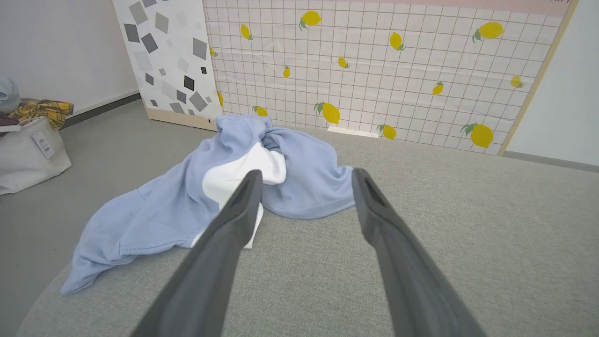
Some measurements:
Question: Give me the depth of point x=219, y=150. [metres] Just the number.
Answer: 0.32

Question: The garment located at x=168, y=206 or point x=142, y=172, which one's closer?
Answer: garment located at x=168, y=206

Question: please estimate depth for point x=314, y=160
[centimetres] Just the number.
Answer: 29

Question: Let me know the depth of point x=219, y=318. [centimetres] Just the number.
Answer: 6

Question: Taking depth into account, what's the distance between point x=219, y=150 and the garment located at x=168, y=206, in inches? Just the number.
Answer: 4

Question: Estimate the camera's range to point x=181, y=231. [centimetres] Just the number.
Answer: 26

